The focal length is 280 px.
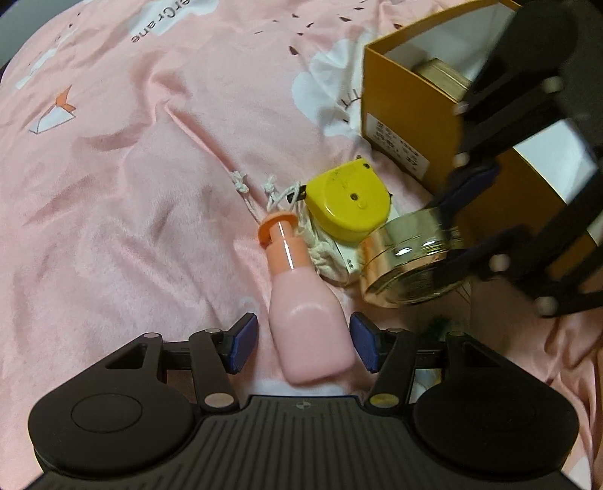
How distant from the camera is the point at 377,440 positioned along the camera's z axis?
0.045m

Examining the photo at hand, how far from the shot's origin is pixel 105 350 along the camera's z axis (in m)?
0.098

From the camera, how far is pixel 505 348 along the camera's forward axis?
0.182 metres

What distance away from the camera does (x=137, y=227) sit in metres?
0.138

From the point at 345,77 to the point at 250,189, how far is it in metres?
0.160

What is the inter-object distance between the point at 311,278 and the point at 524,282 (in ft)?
0.365

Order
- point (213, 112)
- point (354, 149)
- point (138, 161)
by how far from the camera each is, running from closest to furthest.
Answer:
point (138, 161) → point (213, 112) → point (354, 149)

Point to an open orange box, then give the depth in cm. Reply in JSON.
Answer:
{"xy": [407, 124], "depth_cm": 18.9}

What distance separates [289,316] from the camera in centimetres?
14.7

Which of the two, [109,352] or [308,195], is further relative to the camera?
[308,195]

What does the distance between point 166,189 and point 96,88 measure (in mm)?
183

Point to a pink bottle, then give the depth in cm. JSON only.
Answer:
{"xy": [307, 320], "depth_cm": 14.5}

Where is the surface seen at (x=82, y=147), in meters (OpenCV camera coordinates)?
(-0.174, -0.081, 0.160)

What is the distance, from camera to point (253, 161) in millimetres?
200

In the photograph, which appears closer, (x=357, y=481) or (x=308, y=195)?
(x=357, y=481)

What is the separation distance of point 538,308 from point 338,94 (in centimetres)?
24.8

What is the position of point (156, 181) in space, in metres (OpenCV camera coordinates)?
(-0.094, -0.045, 0.160)

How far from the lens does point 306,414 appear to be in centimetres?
5.4

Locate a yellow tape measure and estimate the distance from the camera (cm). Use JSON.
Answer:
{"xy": [349, 205], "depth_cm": 17.3}

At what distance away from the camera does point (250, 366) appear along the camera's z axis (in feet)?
0.457
